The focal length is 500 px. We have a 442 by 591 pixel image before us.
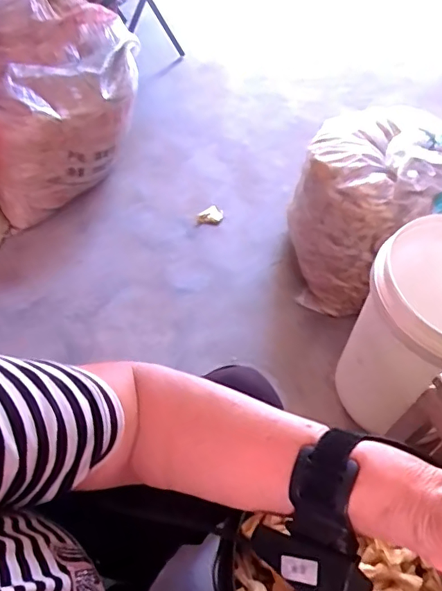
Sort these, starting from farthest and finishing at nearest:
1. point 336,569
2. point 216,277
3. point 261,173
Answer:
point 261,173 → point 216,277 → point 336,569

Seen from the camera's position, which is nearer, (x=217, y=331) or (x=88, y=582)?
(x=88, y=582)

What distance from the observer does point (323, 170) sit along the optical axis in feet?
3.389

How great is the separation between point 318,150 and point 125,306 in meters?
0.533

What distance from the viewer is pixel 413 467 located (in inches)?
10.49

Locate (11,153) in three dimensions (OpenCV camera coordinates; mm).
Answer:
(-461, -310, 1128)

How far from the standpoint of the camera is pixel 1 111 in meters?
1.095

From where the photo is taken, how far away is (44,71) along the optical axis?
114.6 cm

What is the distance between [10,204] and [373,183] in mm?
829

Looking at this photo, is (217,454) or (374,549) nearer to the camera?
(217,454)

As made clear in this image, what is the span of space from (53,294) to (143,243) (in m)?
0.253

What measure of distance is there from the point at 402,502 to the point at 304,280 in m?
0.966

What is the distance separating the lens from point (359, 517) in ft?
0.899

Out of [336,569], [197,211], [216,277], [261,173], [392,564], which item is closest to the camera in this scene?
[336,569]

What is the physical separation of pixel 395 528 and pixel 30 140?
1093 millimetres

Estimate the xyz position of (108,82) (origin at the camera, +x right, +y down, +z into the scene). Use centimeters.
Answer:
(-25.2, -47.3, 115.8)

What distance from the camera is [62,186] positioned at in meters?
1.208

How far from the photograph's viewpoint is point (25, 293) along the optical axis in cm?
115.9

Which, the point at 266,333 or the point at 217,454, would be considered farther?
the point at 266,333

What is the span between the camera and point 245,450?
12.17 inches

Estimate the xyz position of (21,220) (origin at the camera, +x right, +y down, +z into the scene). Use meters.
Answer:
(-0.488, -0.181, 1.245)

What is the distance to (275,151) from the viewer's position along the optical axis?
1555 mm

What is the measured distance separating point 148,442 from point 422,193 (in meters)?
0.860
